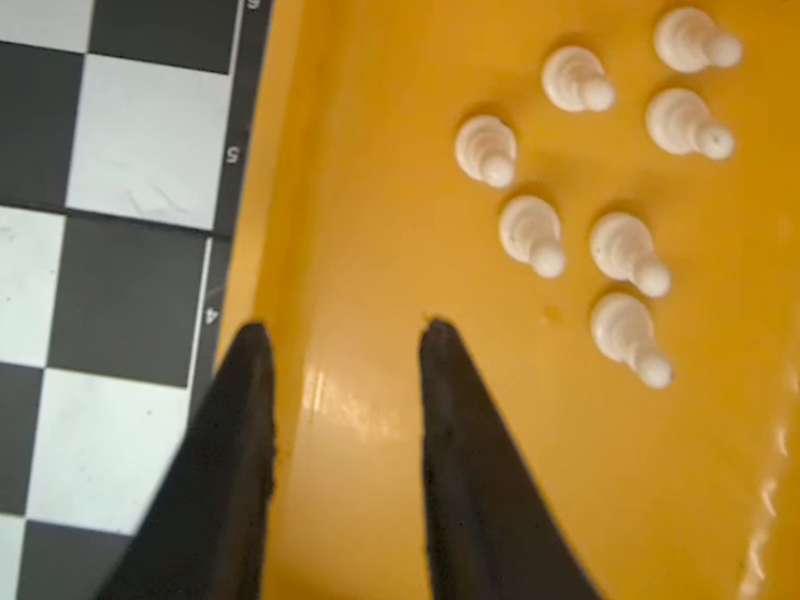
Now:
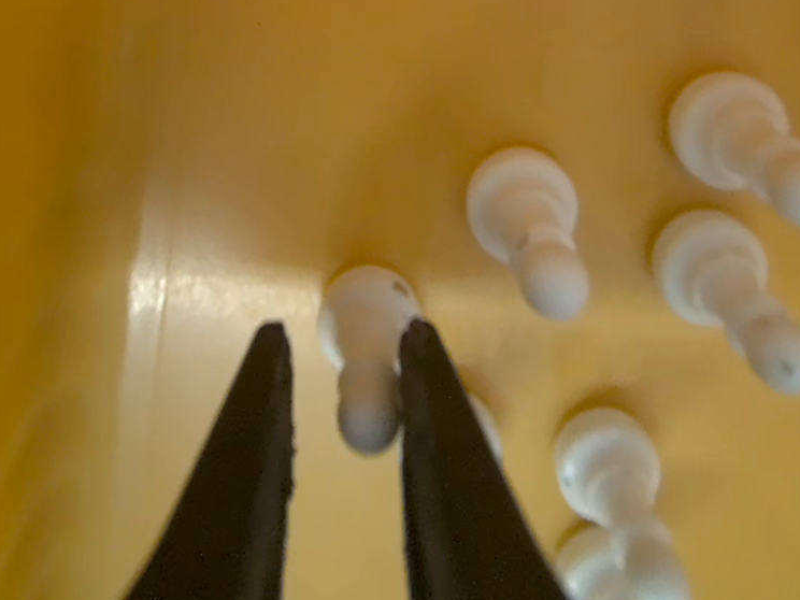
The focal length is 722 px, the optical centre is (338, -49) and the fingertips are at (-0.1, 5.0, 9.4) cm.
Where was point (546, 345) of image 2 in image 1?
[586, 169]
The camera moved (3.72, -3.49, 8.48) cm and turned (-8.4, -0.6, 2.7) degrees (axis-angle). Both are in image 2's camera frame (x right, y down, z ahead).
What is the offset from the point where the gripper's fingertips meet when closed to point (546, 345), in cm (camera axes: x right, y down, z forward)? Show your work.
Same point in image 1: (586, 169)
Lens distortion: small
With the camera's turn undone = (586, 169) rotated by (8.4, 0.6, -2.7) degrees = (594, 47)
Shift in y = 47 - 345 = -298 px
Pixels from centre = 47 - (-49) = 96 px
Depth = (focal length * move down - pixels from centre * move ahead) / shift = (722 * (-3.49) - 96 * 8.48) / (-298) = (-2519.78 - 814.08) / (-298) = -3333.86 / (-298) = 11.2 cm
Right of the camera: about 3.2 cm
Down from the camera: about 5.7 cm
From the fingertips = (right, down, depth) - fingertips = (3.2, 5.7, 11.2) - (-0.1, 5.0, 9.4) = (3.3, 0.7, 1.8) cm
Between the fingers? maybe
